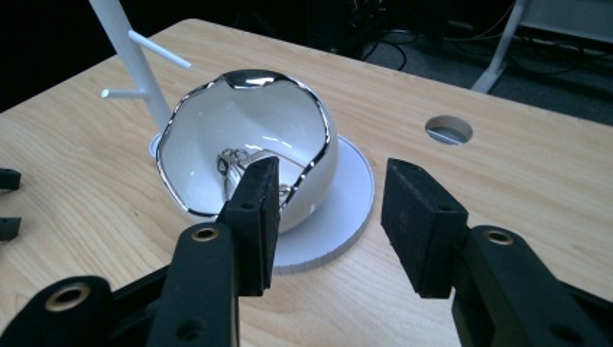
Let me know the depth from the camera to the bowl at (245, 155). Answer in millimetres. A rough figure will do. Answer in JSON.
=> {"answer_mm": 290}
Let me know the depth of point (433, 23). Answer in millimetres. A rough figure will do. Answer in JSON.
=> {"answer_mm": 1449}
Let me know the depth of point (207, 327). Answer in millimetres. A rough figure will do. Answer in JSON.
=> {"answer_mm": 47}
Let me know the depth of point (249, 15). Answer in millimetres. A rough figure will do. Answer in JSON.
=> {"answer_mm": 1431}
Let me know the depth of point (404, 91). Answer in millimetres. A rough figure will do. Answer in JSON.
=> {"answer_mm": 400}
